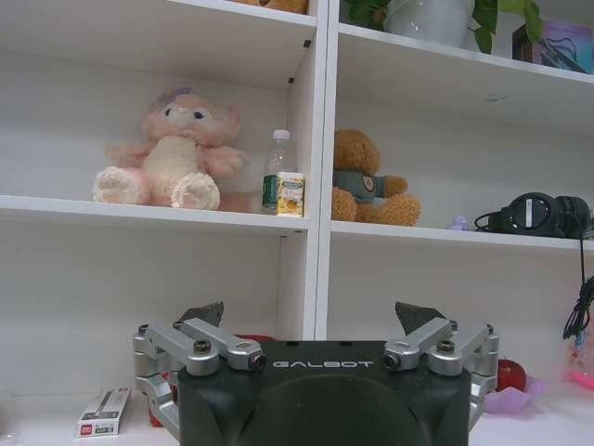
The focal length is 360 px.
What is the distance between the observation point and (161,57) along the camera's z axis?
0.727 metres

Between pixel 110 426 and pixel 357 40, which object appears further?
pixel 357 40

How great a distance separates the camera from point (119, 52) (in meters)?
0.715

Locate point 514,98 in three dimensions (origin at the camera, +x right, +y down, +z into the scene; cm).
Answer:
(50.7, -29.1, 82.1)

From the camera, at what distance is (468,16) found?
0.728 metres

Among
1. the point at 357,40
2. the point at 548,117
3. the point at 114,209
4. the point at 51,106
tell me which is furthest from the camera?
the point at 548,117

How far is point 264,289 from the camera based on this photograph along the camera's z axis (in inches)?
31.47

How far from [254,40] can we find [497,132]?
693 mm

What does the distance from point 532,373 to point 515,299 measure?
0.634ft

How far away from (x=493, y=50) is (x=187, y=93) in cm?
77.3

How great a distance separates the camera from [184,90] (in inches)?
28.76

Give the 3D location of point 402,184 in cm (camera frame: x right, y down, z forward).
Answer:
(23.9, -8.9, 78.8)

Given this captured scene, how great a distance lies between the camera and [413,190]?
898 mm

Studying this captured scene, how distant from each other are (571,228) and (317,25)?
62.7 cm

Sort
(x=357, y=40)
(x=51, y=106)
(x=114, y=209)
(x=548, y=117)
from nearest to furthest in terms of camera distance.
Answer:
(x=114, y=209) → (x=357, y=40) → (x=51, y=106) → (x=548, y=117)

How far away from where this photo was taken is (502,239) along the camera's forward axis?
2.170 ft

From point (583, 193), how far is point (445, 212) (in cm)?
45.1

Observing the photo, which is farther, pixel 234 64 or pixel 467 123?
pixel 467 123

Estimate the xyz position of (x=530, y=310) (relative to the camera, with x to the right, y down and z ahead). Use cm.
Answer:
(61.9, 22.2, 93.6)

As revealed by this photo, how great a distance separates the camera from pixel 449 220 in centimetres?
91.6

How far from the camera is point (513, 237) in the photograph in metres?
0.665

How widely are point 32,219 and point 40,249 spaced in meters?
0.095
